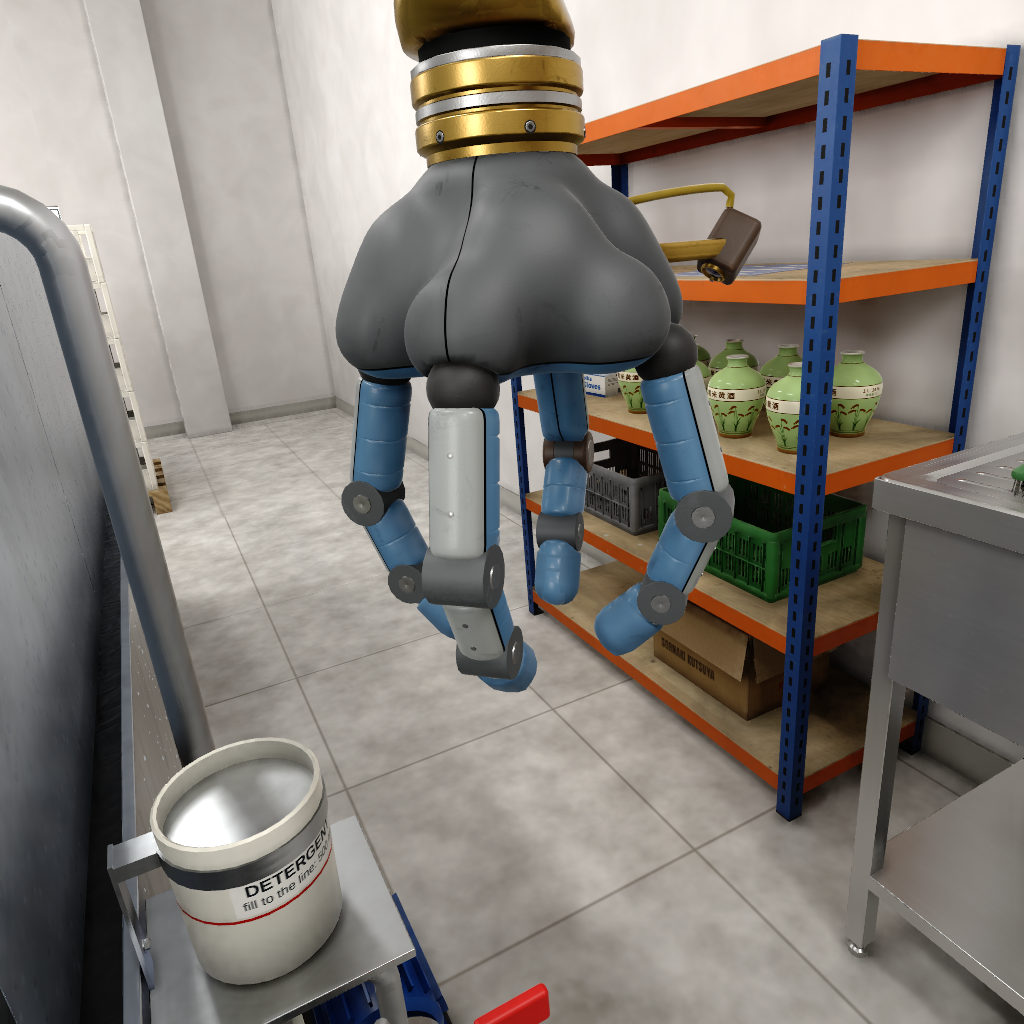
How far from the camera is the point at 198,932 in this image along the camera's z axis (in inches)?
19.81

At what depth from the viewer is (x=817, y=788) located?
1.692 meters

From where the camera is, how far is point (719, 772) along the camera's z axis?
176.8 centimetres

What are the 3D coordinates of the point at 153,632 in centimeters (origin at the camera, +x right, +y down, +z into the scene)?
(-32.9, 11.1, 66.5)

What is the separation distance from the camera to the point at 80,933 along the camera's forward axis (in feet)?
2.066

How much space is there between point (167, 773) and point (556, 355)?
1.036 meters

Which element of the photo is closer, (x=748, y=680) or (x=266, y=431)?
(x=748, y=680)

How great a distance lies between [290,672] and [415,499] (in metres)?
1.681

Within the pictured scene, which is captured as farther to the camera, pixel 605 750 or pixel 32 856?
pixel 605 750

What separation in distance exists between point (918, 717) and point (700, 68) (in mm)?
1746

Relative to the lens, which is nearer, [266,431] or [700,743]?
[700,743]

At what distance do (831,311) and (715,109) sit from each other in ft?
2.175

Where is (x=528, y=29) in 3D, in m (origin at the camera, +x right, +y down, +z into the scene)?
(0.005, -0.151, 0.227)

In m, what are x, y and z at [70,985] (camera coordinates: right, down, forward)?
(-0.344, 0.369, 0.565)

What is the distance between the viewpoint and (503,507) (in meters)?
3.688

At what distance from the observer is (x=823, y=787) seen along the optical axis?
1.694 meters

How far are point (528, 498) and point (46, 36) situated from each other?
521.6cm

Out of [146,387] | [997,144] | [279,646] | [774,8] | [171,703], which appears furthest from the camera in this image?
[146,387]

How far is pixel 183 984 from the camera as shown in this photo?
1.718 feet

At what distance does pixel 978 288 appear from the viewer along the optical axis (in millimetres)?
1400

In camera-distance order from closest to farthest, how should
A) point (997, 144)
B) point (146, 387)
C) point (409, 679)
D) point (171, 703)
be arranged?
point (171, 703) → point (997, 144) → point (409, 679) → point (146, 387)

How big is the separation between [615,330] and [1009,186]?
1.523 metres

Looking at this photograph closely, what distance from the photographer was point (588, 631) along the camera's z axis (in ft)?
7.400
